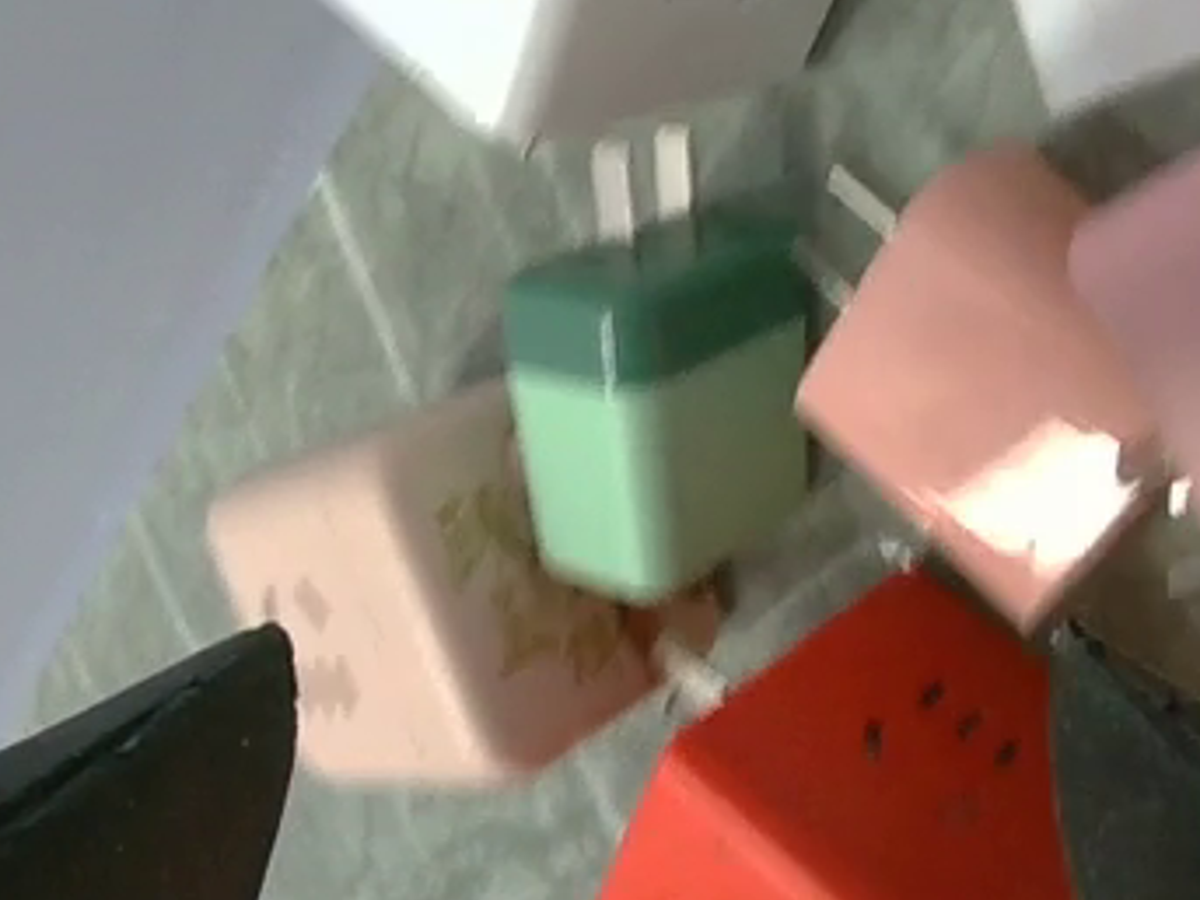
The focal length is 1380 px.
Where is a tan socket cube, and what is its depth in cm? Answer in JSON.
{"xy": [456, 667], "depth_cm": 20.0}
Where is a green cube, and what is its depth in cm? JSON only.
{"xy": [659, 351], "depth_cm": 17.9}
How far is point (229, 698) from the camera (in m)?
0.13
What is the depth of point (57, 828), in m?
0.10
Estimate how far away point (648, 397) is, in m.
0.18
